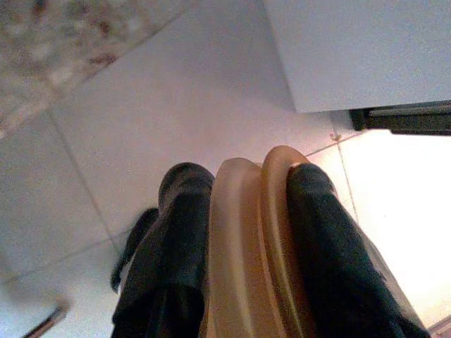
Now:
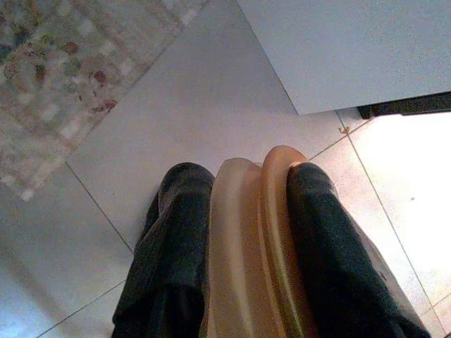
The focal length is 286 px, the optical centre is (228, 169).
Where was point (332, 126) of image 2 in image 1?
[325, 131]
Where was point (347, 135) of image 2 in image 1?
[336, 143]
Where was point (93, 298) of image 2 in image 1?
[49, 259]
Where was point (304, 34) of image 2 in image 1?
[322, 27]
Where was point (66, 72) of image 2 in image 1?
[68, 14]
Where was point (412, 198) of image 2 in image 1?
[383, 215]
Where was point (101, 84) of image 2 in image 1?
[103, 36]
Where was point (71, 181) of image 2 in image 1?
[50, 130]
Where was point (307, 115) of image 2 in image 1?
[304, 115]
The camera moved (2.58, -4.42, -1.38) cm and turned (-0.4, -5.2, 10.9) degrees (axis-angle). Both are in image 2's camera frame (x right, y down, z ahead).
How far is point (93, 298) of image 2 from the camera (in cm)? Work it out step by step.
Match in image 1: (49, 259)
Lens distortion: small
Without the rotation = (49, 259) rotated by (0.4, 5.2, -10.9) degrees = (102, 281)
Shift in y = 281 − 298 = -17 px
Pixels from centre = 281 − 169 = 112 px
Depth = (focal length × move down − pixels from centre × move ahead) / shift = (286 × (-4.42) − 112 × (-1.38)) / (-17) = (-1264.12 − (-154.56)) / (-17) = -1109.56 / (-17) = 65.3 cm
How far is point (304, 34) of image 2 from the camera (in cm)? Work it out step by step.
Match in image 1: (322, 27)
Lens distortion: small
Without the rotation = (322, 27) rotated by (0.4, 5.2, -10.9) degrees = (322, 2)
Shift in y = 2 − 34 = -32 px
Pixels from centre = 2 − 169 = -167 px
Depth = (focal length × move down − pixels from centre × move ahead) / shift = (286 × (-4.42) − (-167) × (-1.38)) / (-32) = (-1264.12 − 230.46) / (-32) = -1494.58 / (-32) = 46.7 cm
